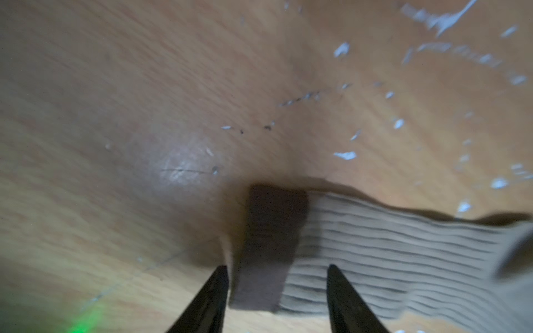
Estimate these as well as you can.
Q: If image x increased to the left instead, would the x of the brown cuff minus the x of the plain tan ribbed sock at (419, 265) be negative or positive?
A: positive
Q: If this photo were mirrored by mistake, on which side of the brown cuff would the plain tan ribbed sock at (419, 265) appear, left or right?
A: left
